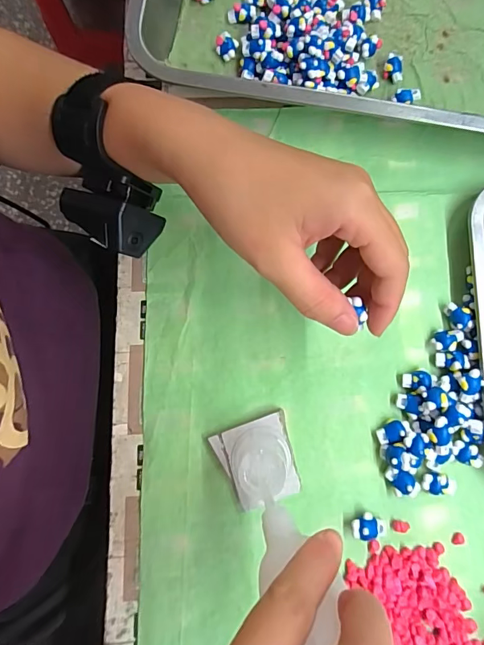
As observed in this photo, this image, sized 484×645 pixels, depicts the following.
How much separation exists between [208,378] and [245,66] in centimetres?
23.7

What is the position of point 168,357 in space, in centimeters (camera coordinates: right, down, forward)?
(-4.8, 2.0, 29.4)

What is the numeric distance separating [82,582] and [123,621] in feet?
0.366

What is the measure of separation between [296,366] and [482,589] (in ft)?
0.589

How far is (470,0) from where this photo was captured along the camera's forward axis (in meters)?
0.288

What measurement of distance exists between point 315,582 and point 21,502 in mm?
188

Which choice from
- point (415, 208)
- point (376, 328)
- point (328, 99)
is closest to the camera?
point (376, 328)

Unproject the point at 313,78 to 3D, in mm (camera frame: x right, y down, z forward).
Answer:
(52, -178, 275)

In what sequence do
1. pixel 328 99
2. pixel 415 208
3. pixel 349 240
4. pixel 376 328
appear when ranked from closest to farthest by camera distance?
pixel 349 240 → pixel 376 328 → pixel 328 99 → pixel 415 208

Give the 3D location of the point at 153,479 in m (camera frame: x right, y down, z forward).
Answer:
(-0.054, 0.096, 0.286)

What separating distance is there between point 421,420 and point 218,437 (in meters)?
0.133

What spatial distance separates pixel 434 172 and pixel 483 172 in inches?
1.45

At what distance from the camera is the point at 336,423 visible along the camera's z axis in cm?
28.4

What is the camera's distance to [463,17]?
0.950 ft

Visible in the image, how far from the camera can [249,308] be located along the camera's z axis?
29.5 cm

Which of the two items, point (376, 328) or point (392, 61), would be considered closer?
point (376, 328)

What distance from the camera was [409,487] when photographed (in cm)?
26.7

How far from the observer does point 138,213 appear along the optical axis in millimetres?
239

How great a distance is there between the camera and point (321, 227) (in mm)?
178

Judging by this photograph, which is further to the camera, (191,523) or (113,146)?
(191,523)

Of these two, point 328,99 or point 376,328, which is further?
point 328,99

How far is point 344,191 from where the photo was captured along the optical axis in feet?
0.547

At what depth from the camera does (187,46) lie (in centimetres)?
31.7
